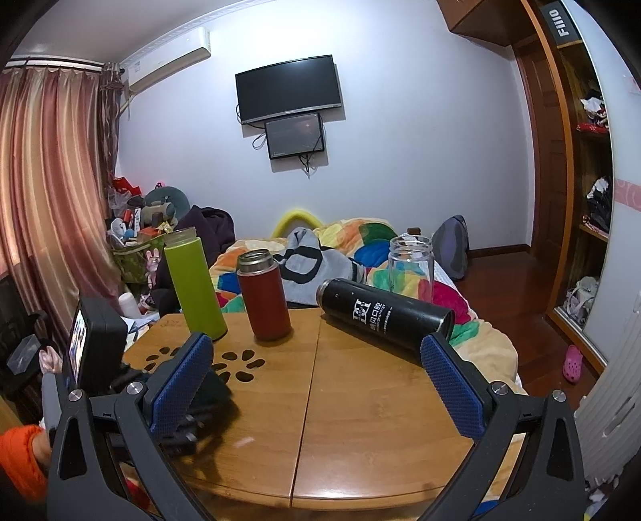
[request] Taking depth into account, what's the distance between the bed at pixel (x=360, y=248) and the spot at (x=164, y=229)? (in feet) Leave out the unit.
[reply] 5.0
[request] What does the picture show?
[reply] A gripper's view of a cluttered room, with several containers on a wooden table, colourful bedding behind it, and a screen on the wall.
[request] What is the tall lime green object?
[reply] Bottle
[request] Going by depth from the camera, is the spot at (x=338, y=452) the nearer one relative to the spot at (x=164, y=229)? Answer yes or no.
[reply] Yes
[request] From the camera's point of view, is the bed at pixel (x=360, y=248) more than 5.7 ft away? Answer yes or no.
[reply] No
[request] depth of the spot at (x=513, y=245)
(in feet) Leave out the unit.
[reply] 5.8
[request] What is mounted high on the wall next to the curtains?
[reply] A white air conditioner is mounted high on the wall next to the curtains.
